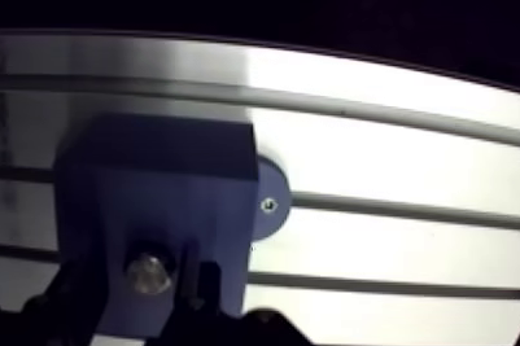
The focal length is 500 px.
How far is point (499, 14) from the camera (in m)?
0.93
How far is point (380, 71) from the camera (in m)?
0.22
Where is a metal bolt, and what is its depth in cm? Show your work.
Location: (148, 275)
Edge pixels: (133, 260), (163, 290)
Span in the image = sqrt((163 - 133)^2 + (290 - 260)^2) = 42 px
Actual span: about 1.6 cm
Distance from the camera = focal length * actual span / span in the image = 500 * 1.6 / 42 = 19.0 cm
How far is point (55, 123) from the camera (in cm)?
23.3
